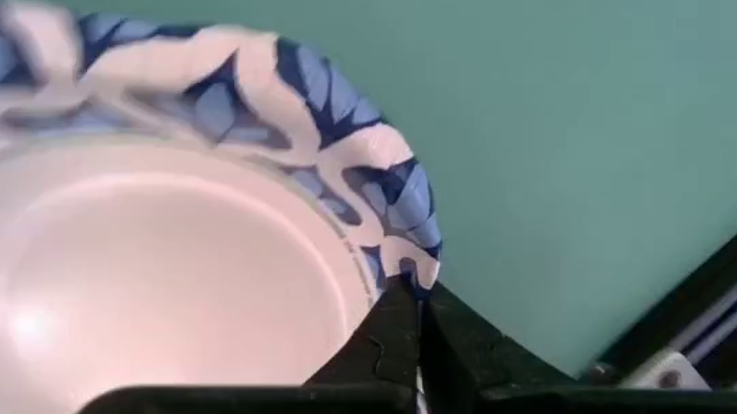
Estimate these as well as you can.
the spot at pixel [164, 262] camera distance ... 12 centimetres
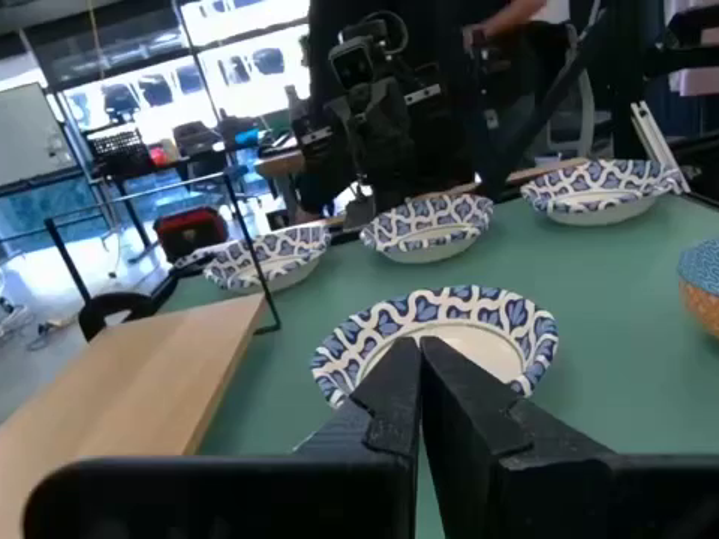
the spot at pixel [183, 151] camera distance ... 320 centimetres
